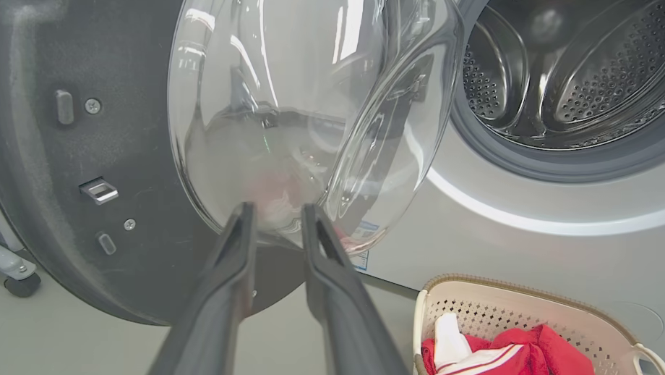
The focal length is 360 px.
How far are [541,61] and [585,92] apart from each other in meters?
0.097

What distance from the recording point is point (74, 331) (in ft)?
1.825

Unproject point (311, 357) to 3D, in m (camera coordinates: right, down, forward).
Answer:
(-0.034, 0.262, 0.572)

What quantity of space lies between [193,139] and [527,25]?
0.746 metres

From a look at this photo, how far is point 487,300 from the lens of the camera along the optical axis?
562 mm

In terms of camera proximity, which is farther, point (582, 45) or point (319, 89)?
point (582, 45)

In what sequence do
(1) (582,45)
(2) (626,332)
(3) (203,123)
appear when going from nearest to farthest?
(3) (203,123), (2) (626,332), (1) (582,45)

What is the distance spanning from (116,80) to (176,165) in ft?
0.191

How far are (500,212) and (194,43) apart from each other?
50.3 centimetres

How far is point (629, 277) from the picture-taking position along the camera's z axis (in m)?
0.519

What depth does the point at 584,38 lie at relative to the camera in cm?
67.4

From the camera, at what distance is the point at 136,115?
0.166m

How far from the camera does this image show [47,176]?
0.466ft

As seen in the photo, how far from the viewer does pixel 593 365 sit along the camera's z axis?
51.7 cm

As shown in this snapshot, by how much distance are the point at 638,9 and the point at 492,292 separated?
51.4cm

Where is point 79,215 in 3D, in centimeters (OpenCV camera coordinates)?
(-12.3, 1.5, 16.0)

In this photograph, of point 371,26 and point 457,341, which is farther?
point 457,341

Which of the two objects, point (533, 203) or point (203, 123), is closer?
point (203, 123)

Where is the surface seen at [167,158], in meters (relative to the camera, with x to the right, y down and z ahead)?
(-0.092, -0.015, 0.189)

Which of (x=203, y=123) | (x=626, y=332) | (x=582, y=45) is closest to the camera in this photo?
(x=203, y=123)

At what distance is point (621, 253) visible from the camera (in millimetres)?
504

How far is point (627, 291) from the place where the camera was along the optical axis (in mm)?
531

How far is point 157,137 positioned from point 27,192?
6.4 centimetres
